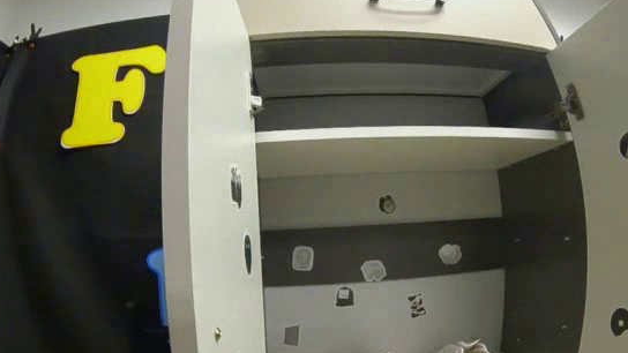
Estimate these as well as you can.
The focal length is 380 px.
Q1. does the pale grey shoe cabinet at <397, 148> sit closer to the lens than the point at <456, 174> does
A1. yes

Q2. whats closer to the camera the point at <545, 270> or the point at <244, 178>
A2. Looks like the point at <244, 178>.

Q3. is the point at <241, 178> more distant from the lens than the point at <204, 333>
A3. yes

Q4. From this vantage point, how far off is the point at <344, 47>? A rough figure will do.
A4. It's roughly 0.53 m from the lens.

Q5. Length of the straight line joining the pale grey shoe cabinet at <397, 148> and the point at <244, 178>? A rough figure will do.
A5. Close to 0.29 m.

